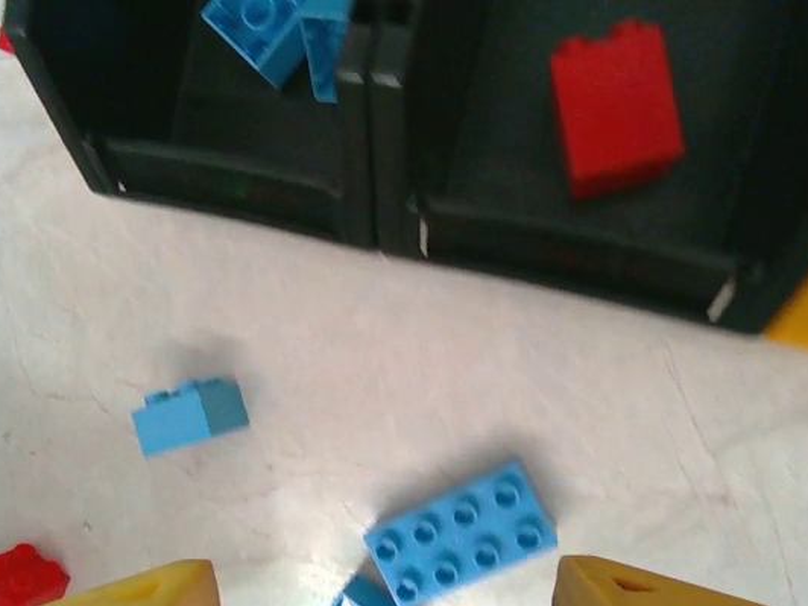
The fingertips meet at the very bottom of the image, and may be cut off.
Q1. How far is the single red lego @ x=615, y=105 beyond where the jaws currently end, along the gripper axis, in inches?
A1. 5.0 in.

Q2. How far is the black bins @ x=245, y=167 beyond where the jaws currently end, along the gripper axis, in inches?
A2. 5.5 in.

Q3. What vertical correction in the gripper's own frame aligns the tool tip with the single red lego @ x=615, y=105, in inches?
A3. Up 2.5 in.

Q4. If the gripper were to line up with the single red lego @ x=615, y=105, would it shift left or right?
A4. Right.

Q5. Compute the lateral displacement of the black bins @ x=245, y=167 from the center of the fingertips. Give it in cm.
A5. Left 4.5 cm.

